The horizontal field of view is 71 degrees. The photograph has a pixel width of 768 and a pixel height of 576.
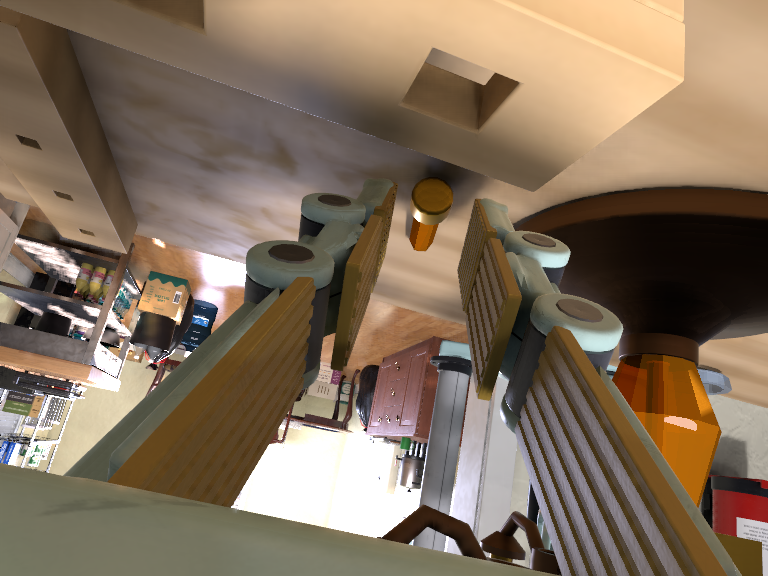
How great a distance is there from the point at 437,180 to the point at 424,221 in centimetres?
1.8

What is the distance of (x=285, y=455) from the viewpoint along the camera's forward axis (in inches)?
296.93

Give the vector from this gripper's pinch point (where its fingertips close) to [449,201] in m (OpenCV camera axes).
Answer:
(0.011, -0.021, 0.025)

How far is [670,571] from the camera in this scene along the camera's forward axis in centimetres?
6.8

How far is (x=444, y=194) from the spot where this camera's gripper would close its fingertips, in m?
0.04

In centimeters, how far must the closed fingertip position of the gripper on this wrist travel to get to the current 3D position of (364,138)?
5.2

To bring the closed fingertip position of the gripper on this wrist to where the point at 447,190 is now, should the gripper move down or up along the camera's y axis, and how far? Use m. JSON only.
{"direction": "up", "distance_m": 0.026}

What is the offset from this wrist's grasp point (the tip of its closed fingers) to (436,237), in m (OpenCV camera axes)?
(0.012, -0.012, 0.089)

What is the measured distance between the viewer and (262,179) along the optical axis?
0.26 m

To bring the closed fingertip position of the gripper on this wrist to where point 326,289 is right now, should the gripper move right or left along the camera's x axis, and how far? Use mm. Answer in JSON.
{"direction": "left", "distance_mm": 30}

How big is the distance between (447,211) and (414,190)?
0.65 inches

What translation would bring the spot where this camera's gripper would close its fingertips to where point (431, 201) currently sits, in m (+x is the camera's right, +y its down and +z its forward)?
(0.004, -0.021, 0.025)

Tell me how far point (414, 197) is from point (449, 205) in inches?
0.59

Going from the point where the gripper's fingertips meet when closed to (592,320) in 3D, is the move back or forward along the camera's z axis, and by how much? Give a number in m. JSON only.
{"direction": "back", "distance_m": 0.077}

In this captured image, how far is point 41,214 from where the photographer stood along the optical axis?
3.29 m

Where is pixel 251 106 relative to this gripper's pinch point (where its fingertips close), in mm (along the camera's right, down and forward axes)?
(-67, -55, 7)

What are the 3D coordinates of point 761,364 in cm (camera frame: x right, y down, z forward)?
(27.5, 5.6, 38.8)

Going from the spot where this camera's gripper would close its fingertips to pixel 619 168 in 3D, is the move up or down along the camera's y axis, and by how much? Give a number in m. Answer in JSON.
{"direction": "up", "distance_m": 0.029}

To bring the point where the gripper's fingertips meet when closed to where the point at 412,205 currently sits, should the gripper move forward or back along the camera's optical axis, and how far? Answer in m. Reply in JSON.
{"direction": "forward", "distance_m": 0.029}

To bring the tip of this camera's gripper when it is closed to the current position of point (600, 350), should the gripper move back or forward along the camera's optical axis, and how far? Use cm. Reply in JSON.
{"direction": "back", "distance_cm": 8.0}
